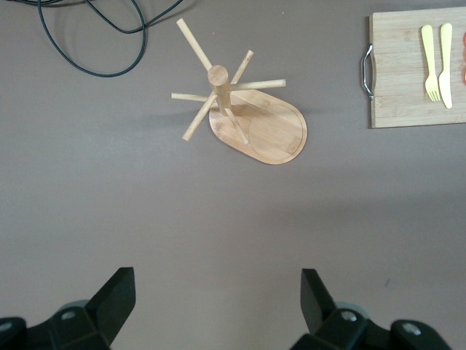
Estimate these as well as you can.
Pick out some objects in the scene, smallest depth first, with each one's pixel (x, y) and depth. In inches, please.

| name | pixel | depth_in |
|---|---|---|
| yellow knife | [443, 79] | 23.3 |
| wooden cutting board | [399, 66] | 23.4 |
| wooden mug rack | [265, 127] | 24.0 |

